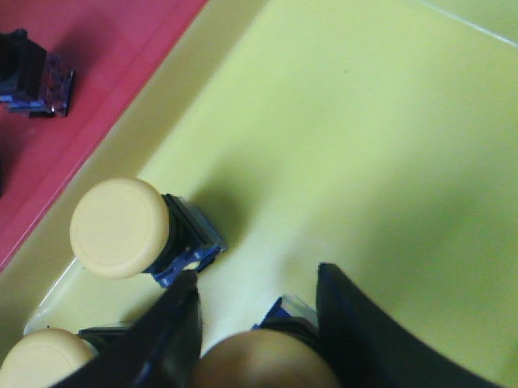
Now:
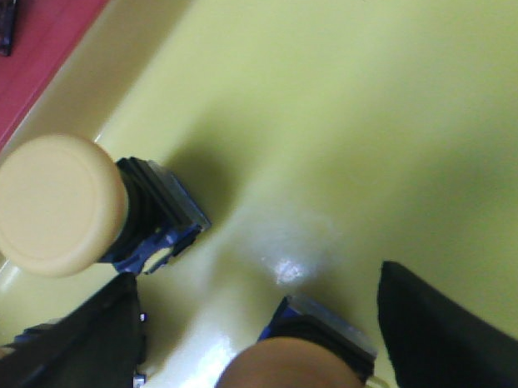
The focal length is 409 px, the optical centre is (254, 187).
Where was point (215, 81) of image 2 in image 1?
[229, 133]
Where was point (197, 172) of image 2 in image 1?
[216, 206]
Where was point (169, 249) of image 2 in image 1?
[196, 263]
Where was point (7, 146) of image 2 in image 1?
[70, 188]
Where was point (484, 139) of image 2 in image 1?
[441, 176]
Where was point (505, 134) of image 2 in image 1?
[457, 172]
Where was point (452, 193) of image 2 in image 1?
[418, 219]
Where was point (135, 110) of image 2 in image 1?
[166, 157]
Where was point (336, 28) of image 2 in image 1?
[323, 92]
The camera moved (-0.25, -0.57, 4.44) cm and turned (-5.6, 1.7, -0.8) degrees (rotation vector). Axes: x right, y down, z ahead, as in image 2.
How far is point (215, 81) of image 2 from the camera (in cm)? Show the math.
Match in image 1: (229, 133)
Lens distortion: small
With the camera's turn undone = (229, 133) rotated by (5.6, -1.7, 0.8) degrees = (217, 91)
Shift in y = 91 − 81 = 10 px
Pixels from centre = 91 − 187 = -96 px
Depth = (focal length × move down − pixels from centre × move ahead) / shift = (409 × (-0.57) − (-96) × 4.44) / 10 = (-233.13 − (-426.24)) / 10 = 193.11 / 10 = 19.3 cm
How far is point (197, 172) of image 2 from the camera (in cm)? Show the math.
Match in image 1: (216, 206)
Lens distortion: small
With the camera's turn undone = (216, 206) rotated by (5.6, -1.7, 0.8) degrees = (204, 165)
Shift in x = 204 − 197 = 7 px, too small to triangulate
Depth ≈ 18.3 cm
